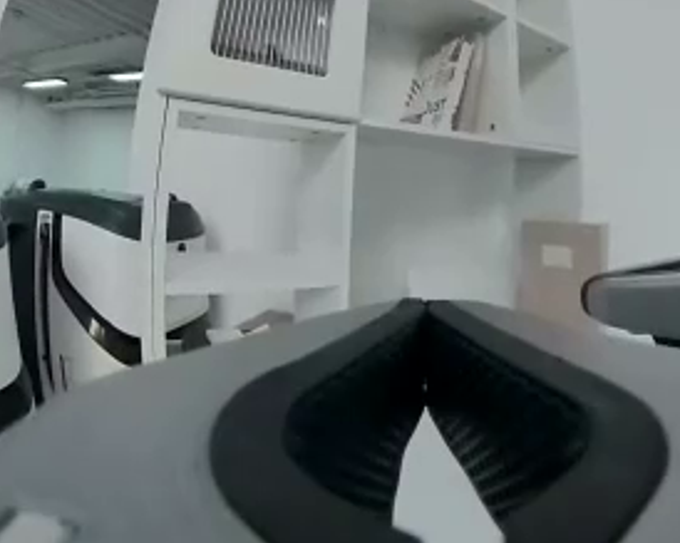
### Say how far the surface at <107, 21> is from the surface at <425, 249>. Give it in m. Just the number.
3.65

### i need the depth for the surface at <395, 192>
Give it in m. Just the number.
1.05

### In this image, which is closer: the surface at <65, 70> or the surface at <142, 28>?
surface at <142, 28>

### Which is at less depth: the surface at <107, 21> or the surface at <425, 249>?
surface at <425, 249>

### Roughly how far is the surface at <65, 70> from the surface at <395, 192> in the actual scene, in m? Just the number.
5.18

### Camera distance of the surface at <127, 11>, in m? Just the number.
2.57

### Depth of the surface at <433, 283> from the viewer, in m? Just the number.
1.01

